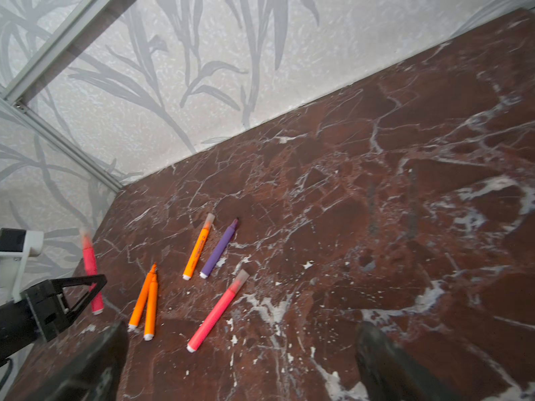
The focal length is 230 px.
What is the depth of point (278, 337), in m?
0.29
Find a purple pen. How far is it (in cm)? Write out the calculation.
Location: (219, 249)
Edges: (202, 277), (237, 218)
Apparent size = √((237 − 202)² + (277 − 218)²) = 69 px
Real size ≈ 11.9 cm
Depth = focal length × real size ÷ apparent size = 230 × 11.9 ÷ 69 = 39.7 cm
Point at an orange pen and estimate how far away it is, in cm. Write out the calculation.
Location: (201, 240)
Edges: (185, 279), (212, 214)
Apparent size = √((212 − 185)² + (279 − 214)²) = 70 px
Real size ≈ 13.3 cm
Depth = focal length × real size ÷ apparent size = 230 × 13.3 ÷ 70 = 43.7 cm
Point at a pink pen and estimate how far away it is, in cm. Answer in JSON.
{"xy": [224, 302], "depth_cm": 34.5}
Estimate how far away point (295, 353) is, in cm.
27.0
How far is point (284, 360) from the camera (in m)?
0.27
